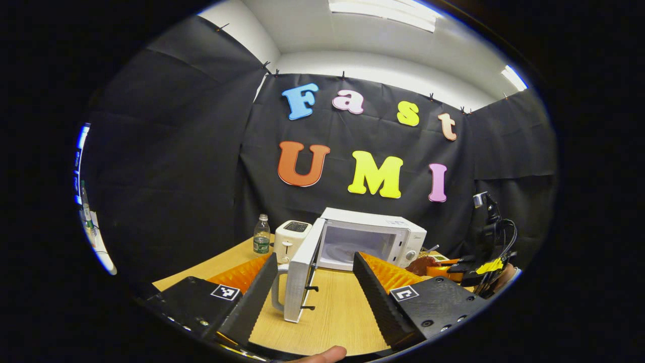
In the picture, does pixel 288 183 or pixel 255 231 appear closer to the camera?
pixel 255 231

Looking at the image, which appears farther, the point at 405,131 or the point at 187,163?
the point at 405,131

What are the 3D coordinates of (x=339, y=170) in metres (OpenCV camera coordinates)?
(0.113, -0.093, 0.932)

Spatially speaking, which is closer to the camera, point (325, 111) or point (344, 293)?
point (344, 293)

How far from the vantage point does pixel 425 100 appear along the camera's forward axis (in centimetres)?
94.6

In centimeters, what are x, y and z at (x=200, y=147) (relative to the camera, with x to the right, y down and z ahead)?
(-58.5, -20.2, 61.4)

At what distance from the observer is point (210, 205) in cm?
70.6

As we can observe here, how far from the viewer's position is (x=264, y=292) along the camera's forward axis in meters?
0.090

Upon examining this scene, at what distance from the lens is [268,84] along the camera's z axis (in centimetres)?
93.4

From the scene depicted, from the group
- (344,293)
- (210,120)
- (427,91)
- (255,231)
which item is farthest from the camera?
(427,91)

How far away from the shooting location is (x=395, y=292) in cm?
6.3

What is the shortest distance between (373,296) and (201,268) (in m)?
0.516

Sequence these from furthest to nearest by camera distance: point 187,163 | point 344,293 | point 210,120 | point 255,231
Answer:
point 210,120
point 187,163
point 255,231
point 344,293

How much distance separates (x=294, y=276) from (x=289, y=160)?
2.651ft

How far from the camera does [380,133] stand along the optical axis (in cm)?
94.4

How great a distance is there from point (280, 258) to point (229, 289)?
508 mm

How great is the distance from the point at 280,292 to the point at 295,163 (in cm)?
75.8

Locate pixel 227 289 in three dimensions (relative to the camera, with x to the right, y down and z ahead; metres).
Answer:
(-0.053, 0.069, 0.062)

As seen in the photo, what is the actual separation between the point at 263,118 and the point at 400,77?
1198 mm

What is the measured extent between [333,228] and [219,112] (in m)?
0.856

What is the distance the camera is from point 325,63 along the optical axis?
0.987m

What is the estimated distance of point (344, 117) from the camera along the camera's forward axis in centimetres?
95.4

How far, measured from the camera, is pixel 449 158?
85.2cm
